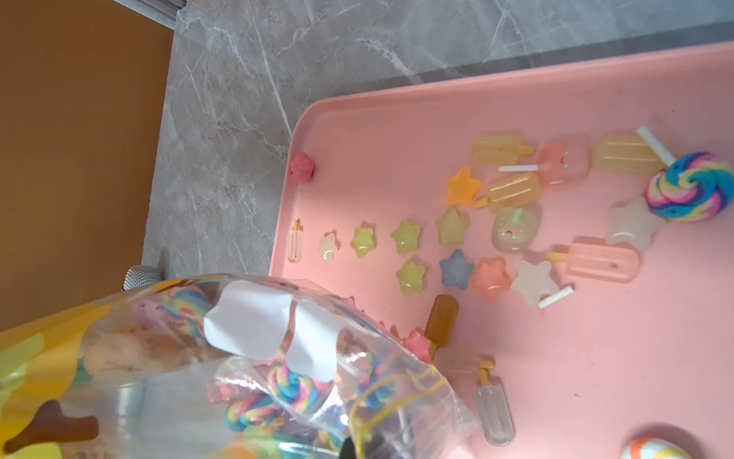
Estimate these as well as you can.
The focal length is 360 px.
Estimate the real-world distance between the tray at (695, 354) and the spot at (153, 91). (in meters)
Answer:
0.733 m.
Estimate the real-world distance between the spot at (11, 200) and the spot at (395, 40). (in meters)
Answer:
0.587 m.
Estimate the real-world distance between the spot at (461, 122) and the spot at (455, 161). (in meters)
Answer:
0.022 m.
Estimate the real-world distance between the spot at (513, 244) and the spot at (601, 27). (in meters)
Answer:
0.107 m.
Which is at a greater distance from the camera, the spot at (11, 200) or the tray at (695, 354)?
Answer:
The spot at (11, 200).
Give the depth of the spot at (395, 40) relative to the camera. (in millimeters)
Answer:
273 mm.
